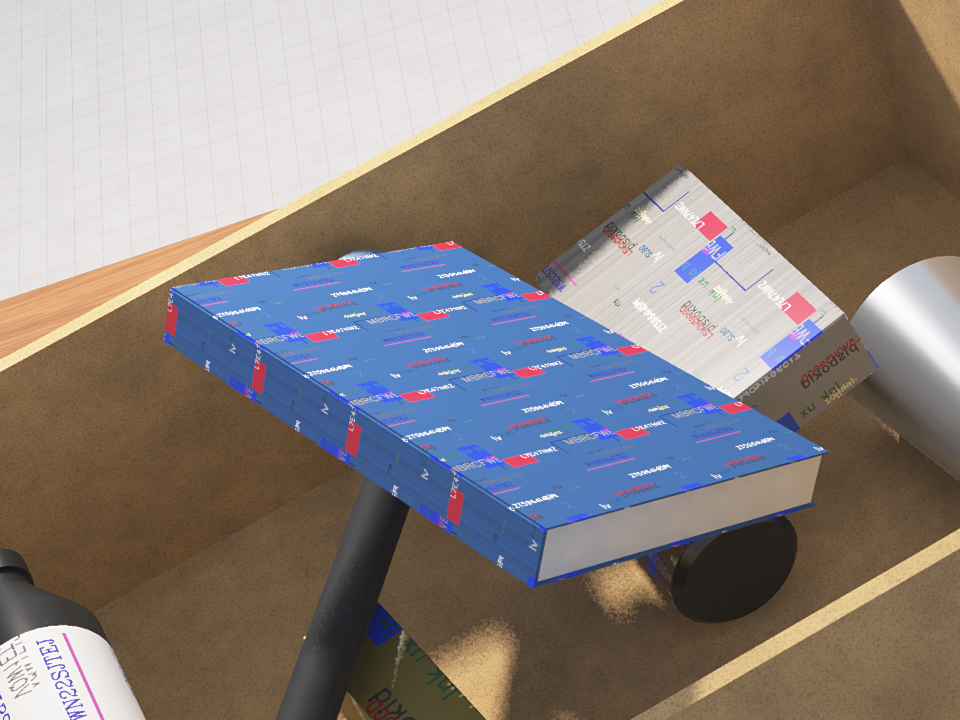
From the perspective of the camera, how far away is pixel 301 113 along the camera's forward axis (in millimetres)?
3163

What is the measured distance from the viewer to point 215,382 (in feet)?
4.213

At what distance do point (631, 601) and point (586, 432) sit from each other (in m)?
0.199

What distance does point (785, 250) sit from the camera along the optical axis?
53.93 inches

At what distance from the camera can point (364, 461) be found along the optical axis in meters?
1.037

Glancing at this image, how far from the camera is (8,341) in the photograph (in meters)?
1.525

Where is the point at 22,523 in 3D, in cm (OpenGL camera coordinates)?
(-23.1, -8.3, -128.3)

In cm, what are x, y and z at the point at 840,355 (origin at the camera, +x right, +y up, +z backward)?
(16.1, 0.2, -113.5)

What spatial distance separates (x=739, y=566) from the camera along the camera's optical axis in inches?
46.17

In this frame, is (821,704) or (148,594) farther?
(148,594)

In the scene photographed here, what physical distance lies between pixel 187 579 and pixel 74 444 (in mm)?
107

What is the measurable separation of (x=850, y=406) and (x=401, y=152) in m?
0.258

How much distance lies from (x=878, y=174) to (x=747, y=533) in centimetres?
30.6

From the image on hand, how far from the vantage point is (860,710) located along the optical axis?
1.001 meters

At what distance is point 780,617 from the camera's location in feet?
3.911

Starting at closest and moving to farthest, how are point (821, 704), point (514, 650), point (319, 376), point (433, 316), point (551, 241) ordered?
point (821, 704)
point (319, 376)
point (433, 316)
point (514, 650)
point (551, 241)

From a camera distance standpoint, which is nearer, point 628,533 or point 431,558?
point 628,533
